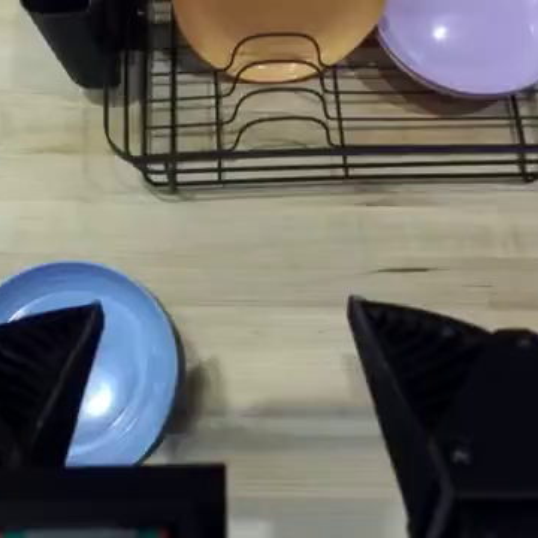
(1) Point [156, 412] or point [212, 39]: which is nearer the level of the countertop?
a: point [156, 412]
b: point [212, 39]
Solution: a
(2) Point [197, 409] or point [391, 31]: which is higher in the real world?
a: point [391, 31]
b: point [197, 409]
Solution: a
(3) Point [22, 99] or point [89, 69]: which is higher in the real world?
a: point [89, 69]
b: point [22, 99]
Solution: a
